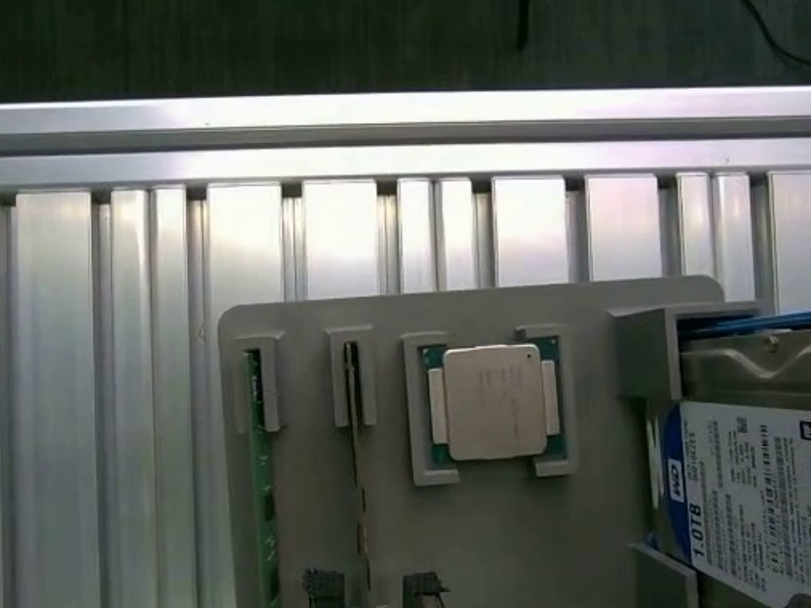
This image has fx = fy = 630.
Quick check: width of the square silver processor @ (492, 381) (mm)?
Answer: 38 millimetres.
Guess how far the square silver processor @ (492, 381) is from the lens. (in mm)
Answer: 241 millimetres.
